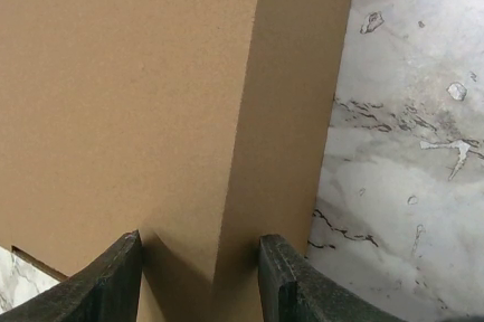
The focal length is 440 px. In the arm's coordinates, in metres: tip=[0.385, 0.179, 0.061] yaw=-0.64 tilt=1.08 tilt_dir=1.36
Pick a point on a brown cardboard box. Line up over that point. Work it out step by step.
Brown cardboard box: pixel (159, 54)
Going straight down, the gripper lands at: (202, 241)
Offset right in the image ≈ -0.008 m
Offset up in the image ≈ 0.063 m
Image right, in the arm's axes = (cos(yaw), sin(yaw)) = (cos(-0.64), sin(-0.64)) = (0.802, -0.597)
Image up, in the arm's axes = (-sin(yaw), cos(yaw)) = (0.597, 0.802)
Move = offset right × image right + offset up × image up = -0.008 × (0.802, -0.597) + 0.063 × (0.597, 0.802) = (0.031, 0.055) m
Target = tip + move = (0.385, 0.179) + (0.031, 0.055) = (0.416, 0.234) m
Length of the move = √(0.031² + 0.055²) = 0.063 m
Lined up before the move (within 0.02 m)? 0.063 ≥ 0.02, so no
